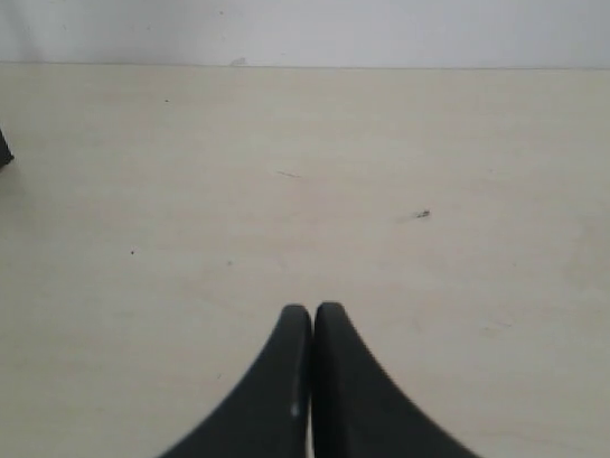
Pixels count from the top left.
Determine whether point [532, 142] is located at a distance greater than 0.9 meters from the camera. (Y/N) N
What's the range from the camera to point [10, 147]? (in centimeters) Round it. Roughly 57 centimeters
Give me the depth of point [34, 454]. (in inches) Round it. Roughly 12 inches
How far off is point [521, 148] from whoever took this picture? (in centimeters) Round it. Roughly 50 centimeters
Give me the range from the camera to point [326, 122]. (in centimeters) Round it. Roughly 57 centimeters
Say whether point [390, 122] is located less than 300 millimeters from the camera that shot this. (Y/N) N
